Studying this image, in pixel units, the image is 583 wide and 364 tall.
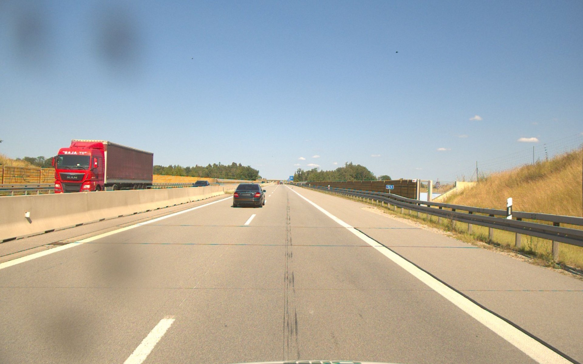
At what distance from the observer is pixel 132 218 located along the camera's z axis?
18844 millimetres

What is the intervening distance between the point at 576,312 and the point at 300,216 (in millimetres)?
15915

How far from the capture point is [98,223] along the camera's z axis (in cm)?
1639

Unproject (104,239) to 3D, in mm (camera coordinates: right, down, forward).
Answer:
(-4896, 1477, 12506)

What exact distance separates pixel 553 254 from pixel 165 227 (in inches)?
435

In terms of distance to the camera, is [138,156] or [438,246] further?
[138,156]

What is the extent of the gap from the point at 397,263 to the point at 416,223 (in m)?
10.4

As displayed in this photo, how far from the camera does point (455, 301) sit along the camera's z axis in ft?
20.9

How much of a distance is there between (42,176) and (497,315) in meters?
46.8

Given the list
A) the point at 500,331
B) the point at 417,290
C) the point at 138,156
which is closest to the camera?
the point at 500,331

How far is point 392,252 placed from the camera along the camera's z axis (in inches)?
425

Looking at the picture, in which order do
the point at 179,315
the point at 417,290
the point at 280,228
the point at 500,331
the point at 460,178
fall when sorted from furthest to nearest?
the point at 460,178, the point at 280,228, the point at 417,290, the point at 179,315, the point at 500,331

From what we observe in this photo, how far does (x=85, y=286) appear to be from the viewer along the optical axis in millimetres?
7047

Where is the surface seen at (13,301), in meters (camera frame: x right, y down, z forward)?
(-3.50, 1.45, 6.06)

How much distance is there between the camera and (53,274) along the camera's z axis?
7.77 meters

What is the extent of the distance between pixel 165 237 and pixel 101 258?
11.7 ft

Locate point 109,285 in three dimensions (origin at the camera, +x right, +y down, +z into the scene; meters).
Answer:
(-2.69, 1.46, 7.06)

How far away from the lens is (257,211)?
2462cm

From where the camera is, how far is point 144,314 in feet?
18.1

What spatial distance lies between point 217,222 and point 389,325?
1329 cm

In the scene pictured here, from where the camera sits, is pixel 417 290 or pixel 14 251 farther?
pixel 14 251

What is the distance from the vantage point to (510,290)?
7.09m
